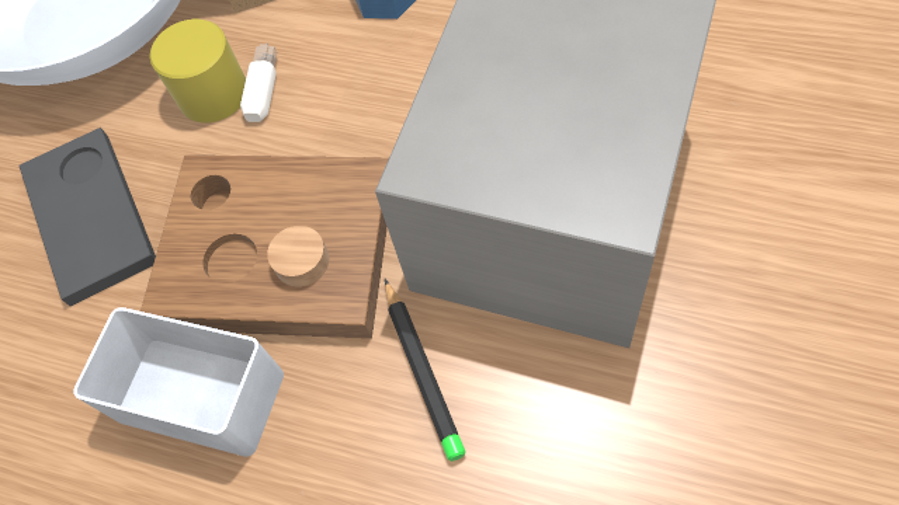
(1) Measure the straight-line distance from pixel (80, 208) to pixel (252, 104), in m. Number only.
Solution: 0.113
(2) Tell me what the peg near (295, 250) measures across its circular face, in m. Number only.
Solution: 0.029
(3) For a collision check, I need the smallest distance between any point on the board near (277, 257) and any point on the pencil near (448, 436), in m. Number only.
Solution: 0.003
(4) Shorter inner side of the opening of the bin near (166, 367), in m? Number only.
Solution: 0.043
